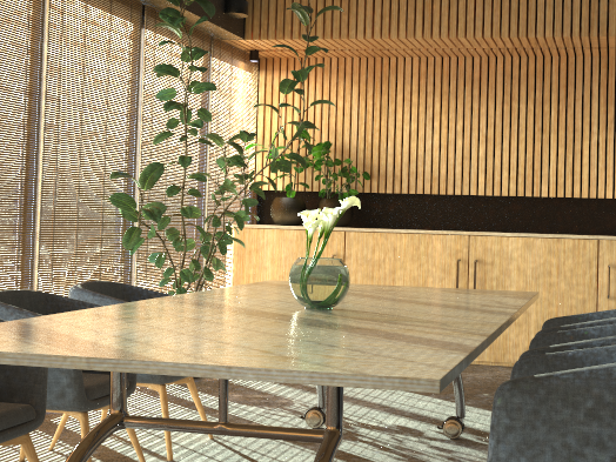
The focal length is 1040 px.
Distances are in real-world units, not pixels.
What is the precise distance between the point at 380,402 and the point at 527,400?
4.37 metres

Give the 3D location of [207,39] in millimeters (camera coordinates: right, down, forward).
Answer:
(-947, -1810, 9845)

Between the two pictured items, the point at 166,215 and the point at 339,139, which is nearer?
the point at 166,215

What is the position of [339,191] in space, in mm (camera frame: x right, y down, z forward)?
(330, -423, 10987)

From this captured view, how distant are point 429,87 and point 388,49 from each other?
62 centimetres

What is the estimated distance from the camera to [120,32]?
8158 millimetres

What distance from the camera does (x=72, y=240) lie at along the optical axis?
7597 millimetres

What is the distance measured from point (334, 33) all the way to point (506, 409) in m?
6.77

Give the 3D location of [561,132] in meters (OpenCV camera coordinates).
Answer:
(2.55, -0.99, 10.32)

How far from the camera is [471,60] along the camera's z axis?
1058 cm

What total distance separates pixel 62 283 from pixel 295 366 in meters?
4.73

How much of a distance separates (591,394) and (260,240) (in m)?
7.27

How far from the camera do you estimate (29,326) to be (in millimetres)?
3983

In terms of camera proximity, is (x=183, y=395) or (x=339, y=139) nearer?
(x=183, y=395)

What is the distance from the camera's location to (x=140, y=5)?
334 inches

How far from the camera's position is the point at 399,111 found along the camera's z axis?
1080 centimetres

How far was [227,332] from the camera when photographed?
3934 mm

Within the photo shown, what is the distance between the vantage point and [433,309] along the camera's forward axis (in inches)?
201

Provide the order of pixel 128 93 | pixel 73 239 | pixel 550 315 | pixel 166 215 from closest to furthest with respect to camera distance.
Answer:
pixel 73 239 → pixel 128 93 → pixel 166 215 → pixel 550 315

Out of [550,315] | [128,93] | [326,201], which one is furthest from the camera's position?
[326,201]

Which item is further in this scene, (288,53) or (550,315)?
(288,53)

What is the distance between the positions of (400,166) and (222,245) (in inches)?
110

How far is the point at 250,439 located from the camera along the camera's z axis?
6.48 metres
